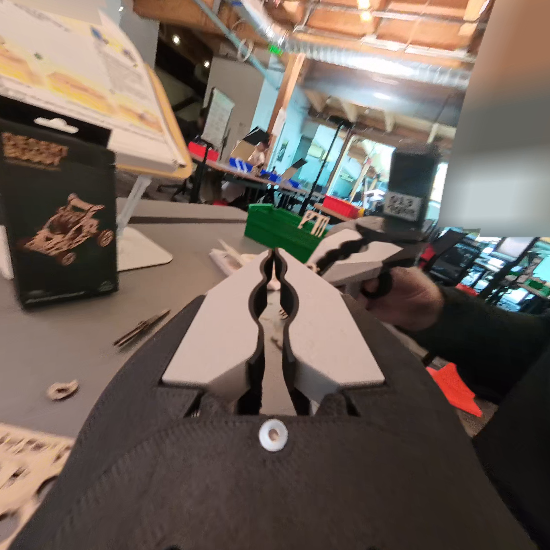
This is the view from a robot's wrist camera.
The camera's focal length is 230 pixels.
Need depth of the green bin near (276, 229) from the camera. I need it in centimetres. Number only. 72.2
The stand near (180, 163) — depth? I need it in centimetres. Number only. 42.9
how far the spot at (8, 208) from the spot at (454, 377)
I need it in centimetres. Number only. 222.0
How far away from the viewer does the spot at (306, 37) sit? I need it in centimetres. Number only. 353.7
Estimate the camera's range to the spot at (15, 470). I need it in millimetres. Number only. 150
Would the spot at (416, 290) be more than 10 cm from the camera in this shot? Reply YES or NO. YES
